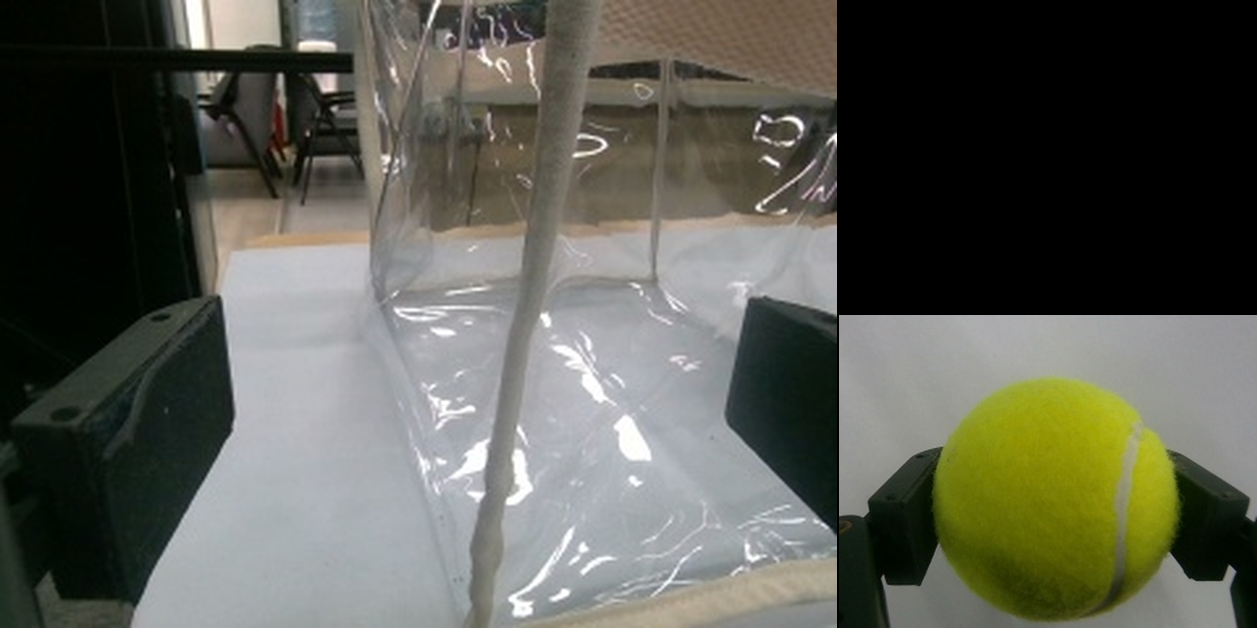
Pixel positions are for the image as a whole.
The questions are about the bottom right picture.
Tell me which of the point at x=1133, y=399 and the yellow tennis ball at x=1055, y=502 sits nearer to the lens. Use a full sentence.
When the point at x=1133, y=399 and the yellow tennis ball at x=1055, y=502 are compared by distance to the camera, the closer is the yellow tennis ball at x=1055, y=502.
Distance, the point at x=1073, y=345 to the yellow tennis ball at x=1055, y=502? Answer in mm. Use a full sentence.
A string stretched from the point at x=1073, y=345 to the yellow tennis ball at x=1055, y=502 would measure 102 mm.
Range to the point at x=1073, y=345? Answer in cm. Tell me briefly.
The point at x=1073, y=345 is at a depth of 13.9 cm.
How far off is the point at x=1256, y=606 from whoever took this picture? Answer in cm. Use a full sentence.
The point at x=1256, y=606 appears at a camera distance of 6.9 cm.
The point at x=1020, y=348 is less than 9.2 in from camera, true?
Yep
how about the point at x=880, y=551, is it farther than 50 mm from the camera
Yep
